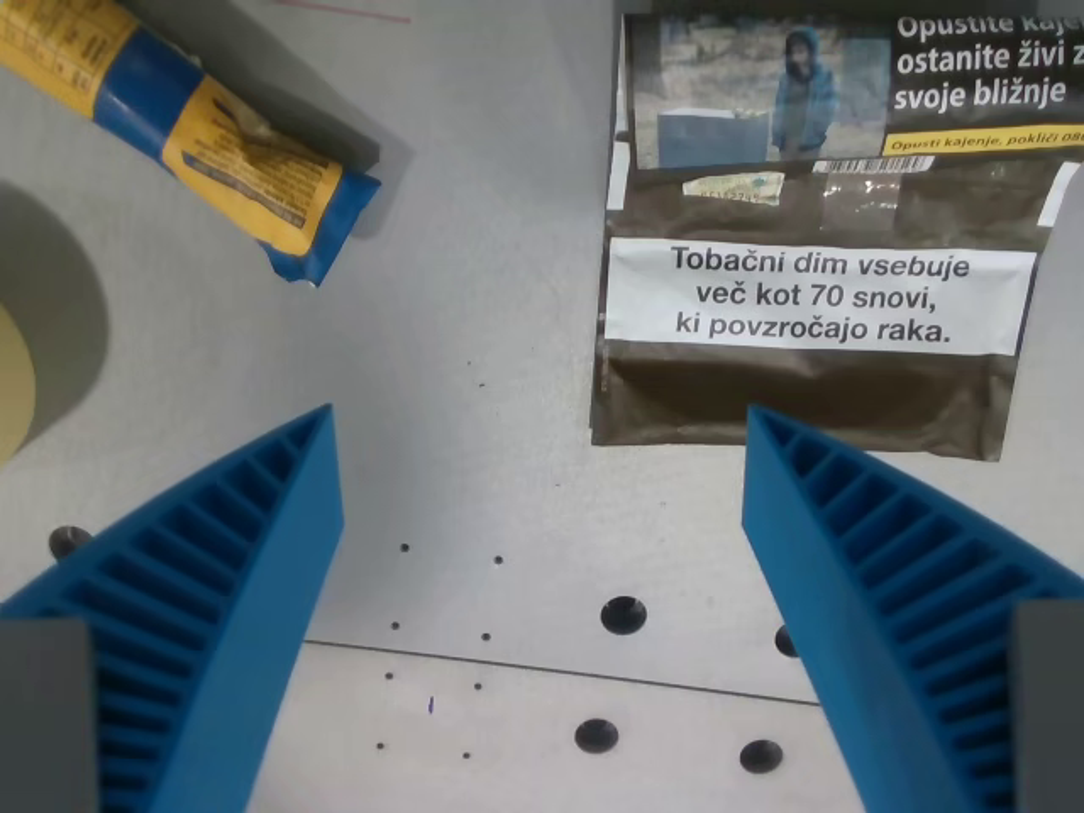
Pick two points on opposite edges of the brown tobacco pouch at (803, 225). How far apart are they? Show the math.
Actual span ≈ 14.2 cm
Edge pixels: (609, 217), (1047, 235)
Span in pixels = √((1047 - 609)² + (235 - 217)²) = 438 px
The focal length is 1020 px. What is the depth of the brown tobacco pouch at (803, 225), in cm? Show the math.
Depth = focal length × actual span / span in pixels = 1020 × 14.2 / 438 = 33.1 cm
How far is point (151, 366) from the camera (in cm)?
35.6
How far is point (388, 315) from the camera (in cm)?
34.9
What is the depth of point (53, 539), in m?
0.38
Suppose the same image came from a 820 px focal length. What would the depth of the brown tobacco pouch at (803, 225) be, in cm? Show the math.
Depth = focal length × actual span / span in pixels = 820 × 14.2 / 438 = 26.6 cm
